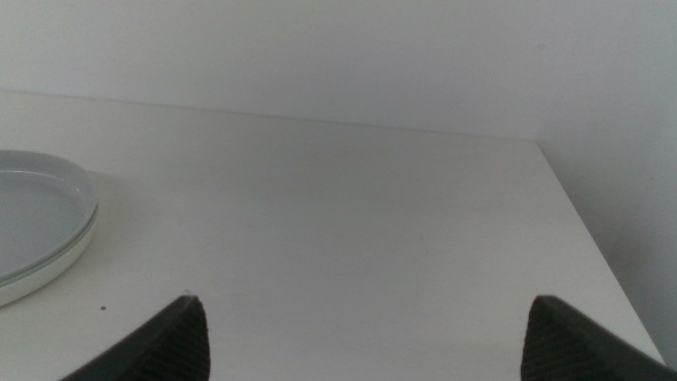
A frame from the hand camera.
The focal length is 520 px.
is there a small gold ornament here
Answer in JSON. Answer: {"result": false}
How far does point (605,368) sit from point (502,354)? Report lengths in cm. Answer in JSON. Answer: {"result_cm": 26.0}
Where in the image do you see the table, and how far from the camera (in cm)? Answer in JSON. Answer: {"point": [351, 209], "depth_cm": 46.1}
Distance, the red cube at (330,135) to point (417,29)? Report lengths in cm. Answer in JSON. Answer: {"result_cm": null}
